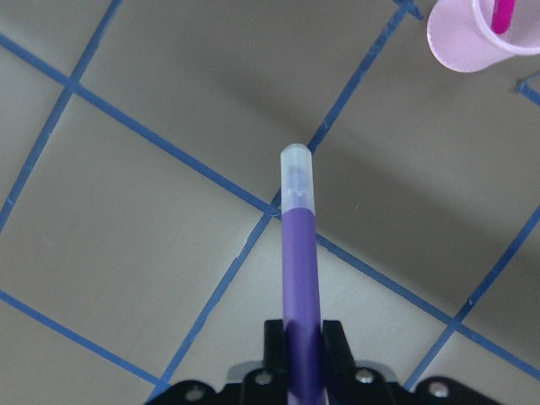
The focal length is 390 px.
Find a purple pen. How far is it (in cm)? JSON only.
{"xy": [300, 280], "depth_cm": 16.0}
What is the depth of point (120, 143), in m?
0.407
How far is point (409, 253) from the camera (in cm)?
41.3
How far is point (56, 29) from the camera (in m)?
0.384
